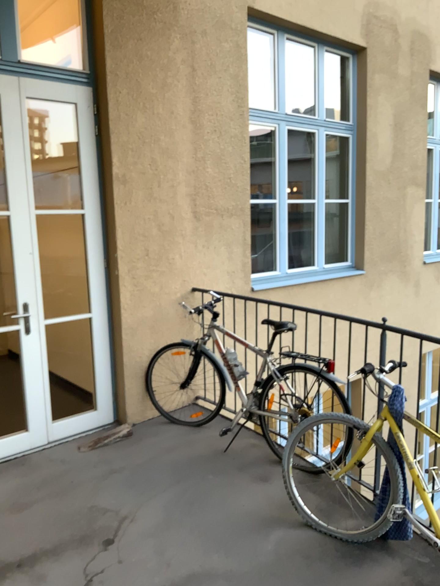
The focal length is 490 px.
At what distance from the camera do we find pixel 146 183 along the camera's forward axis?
12.6 ft

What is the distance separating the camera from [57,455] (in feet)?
11.3

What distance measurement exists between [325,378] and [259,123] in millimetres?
2828

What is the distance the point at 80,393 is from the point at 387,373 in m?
2.73

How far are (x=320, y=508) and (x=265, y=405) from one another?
3.17ft

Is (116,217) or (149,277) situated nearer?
(116,217)

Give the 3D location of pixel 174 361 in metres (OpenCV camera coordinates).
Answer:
(-0.37, 0.62, 4.06)

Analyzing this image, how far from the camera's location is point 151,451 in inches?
137

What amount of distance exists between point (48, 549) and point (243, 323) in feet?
7.67

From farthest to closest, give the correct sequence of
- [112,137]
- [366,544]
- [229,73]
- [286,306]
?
[229,73] > [112,137] > [286,306] > [366,544]

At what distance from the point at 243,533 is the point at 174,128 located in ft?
9.69

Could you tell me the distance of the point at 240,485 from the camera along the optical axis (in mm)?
2955

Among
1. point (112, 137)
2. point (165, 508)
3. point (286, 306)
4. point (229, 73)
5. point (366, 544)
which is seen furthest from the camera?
point (229, 73)

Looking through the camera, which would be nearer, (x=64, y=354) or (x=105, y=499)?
(x=105, y=499)

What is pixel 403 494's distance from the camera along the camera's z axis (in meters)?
2.28

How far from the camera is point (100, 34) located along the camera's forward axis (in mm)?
3479

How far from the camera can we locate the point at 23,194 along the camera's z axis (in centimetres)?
336

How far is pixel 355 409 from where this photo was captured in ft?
8.50

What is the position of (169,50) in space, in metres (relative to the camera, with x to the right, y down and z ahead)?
(-0.39, -1.85, 3.84)

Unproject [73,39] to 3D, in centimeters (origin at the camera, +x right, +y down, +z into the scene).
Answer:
(-122, -208, 412)

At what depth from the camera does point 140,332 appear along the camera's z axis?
3922mm

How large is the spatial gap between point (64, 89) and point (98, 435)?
2.54 m

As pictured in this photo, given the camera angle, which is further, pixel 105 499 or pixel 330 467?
pixel 105 499
